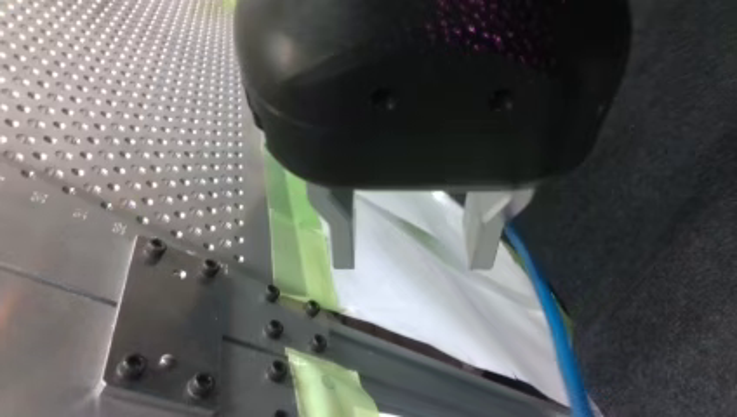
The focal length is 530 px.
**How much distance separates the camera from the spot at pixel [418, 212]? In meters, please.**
~0.672 meters.

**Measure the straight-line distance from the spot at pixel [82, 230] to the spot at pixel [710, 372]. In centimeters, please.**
~46.9 centimeters.

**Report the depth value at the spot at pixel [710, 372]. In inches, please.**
~17.1 inches.

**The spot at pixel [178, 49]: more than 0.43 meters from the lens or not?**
Yes.

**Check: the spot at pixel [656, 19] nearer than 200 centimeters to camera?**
Yes.

